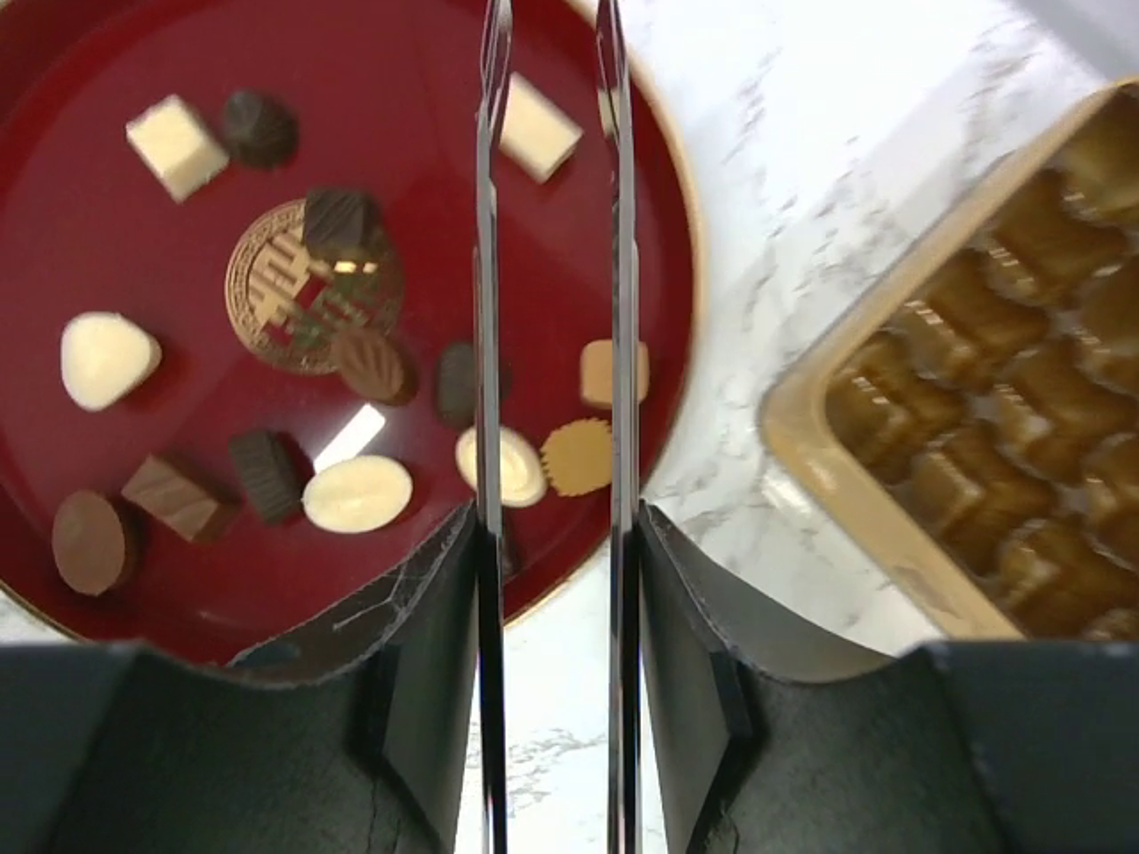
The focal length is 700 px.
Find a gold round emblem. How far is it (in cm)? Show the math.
Pixel: (287, 301)
Edge pixels: (230, 259), (392, 327)
Size in the image = √((392 − 230)² + (327 − 259)²) = 176 px
True size ≈ 7.1 cm
Depth = focal length × true size ÷ size in the image = 700 × 7.1 ÷ 176 = 28.2 cm
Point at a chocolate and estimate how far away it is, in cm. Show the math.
Pixel: (180, 497)
Edge pixels: (139, 469), (225, 529)
Size in the image = √((225 − 139)² + (529 − 469)²) = 105 px
True size ≈ 3.7 cm
Depth = focal length × true size ÷ size in the image = 700 × 3.7 ÷ 105 = 24.7 cm
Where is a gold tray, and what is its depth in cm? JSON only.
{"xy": [958, 418], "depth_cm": 23.9}
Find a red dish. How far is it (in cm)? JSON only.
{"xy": [378, 75], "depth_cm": 28.6}
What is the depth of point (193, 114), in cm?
27.3
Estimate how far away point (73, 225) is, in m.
0.274
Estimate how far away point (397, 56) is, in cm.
28.7
